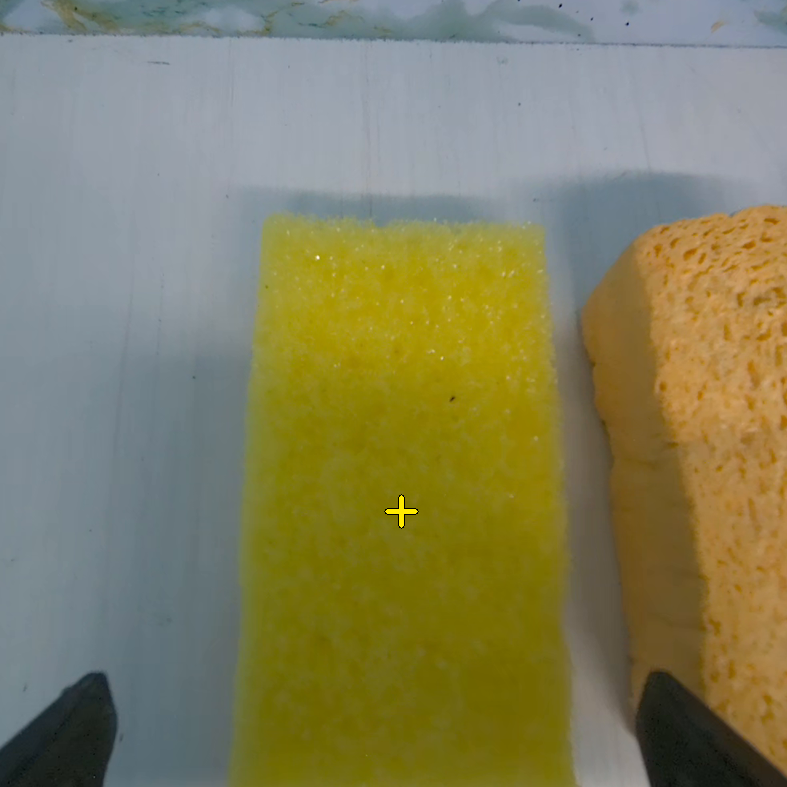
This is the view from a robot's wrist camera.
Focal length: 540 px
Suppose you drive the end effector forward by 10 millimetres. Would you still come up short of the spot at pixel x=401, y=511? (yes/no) yes
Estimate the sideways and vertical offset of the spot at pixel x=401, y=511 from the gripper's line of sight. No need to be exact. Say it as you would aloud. right seven millimetres, then up seventeen millimetres
